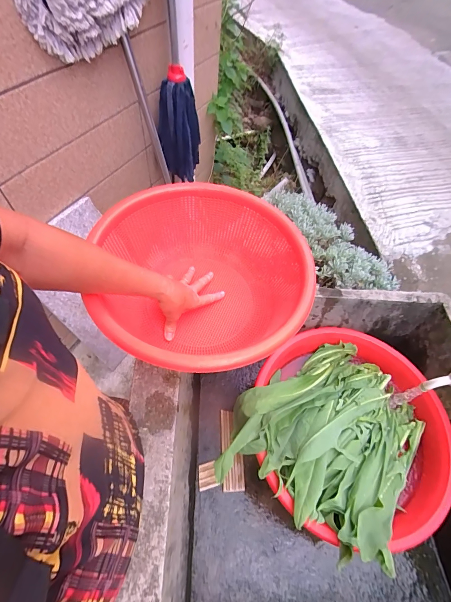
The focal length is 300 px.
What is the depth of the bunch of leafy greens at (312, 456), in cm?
60.0
